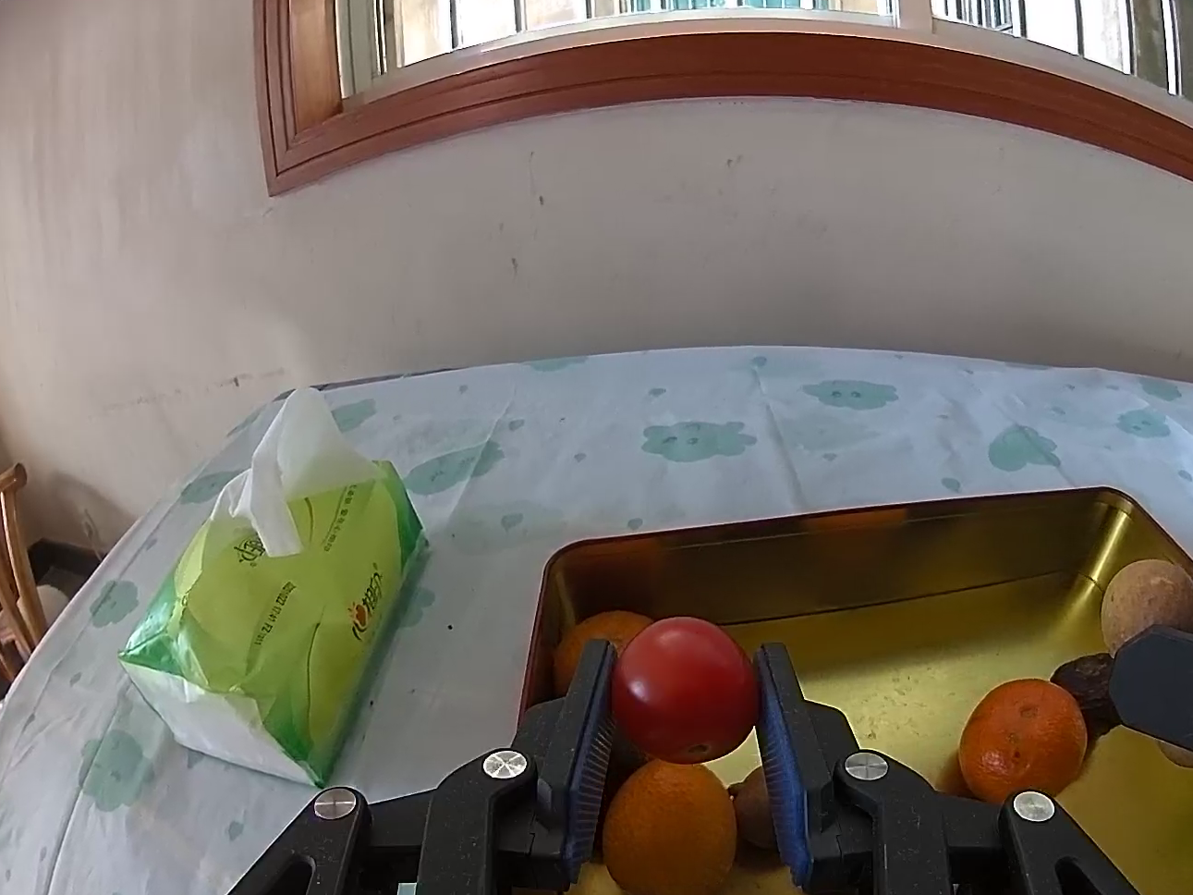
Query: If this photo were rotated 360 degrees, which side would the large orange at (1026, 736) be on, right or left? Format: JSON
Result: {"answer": "right"}
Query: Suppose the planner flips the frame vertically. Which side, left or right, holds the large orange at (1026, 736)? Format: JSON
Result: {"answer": "right"}
